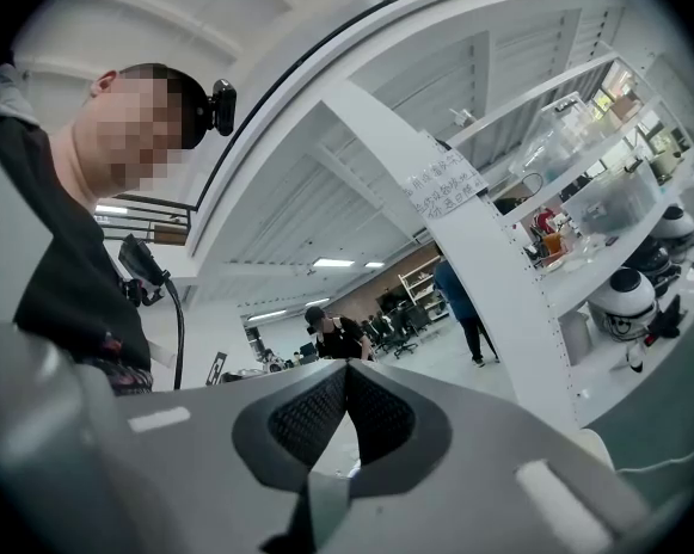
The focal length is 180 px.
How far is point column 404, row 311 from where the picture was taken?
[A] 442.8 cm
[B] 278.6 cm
[A]
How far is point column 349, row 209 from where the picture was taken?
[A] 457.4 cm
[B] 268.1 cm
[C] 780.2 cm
[B]
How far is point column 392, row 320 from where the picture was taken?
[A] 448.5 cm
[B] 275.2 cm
[A]
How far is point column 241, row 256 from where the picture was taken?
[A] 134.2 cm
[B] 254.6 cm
[B]
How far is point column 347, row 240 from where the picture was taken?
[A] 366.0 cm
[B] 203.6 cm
[A]
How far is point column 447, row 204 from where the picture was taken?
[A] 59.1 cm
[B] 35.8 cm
[A]
